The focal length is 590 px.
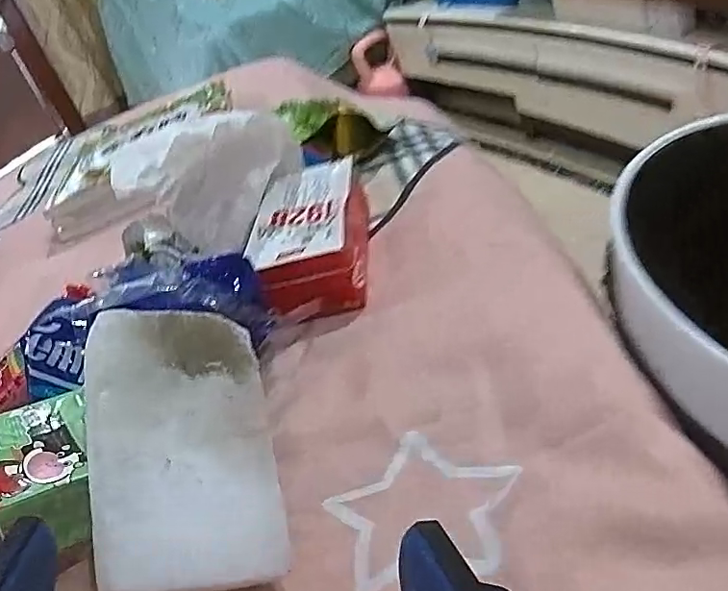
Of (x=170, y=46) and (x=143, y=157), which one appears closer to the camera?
(x=143, y=157)

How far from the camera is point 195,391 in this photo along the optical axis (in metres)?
0.16

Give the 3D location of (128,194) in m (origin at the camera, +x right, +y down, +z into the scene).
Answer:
(-0.107, -0.049, 0.257)

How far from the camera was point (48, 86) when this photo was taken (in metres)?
2.18

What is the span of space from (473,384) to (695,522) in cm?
8.8

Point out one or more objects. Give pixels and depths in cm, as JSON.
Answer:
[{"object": "foam block", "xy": [177, 471], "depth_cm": 14.2}]

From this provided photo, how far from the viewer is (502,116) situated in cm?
146.8

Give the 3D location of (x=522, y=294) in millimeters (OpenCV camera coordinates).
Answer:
(61, -1, 222)

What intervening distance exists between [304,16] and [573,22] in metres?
0.77

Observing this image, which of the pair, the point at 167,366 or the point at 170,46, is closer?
the point at 167,366

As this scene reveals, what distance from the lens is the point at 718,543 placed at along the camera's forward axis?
0.414 ft

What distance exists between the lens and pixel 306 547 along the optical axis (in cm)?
16.3

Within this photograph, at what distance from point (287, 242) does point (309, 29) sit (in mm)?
1500

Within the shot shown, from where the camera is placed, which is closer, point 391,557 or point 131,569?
point 131,569

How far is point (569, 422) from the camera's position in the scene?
0.17m

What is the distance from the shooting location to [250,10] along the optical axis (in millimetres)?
1493

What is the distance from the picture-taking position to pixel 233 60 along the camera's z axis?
4.980 ft

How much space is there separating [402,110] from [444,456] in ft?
1.04
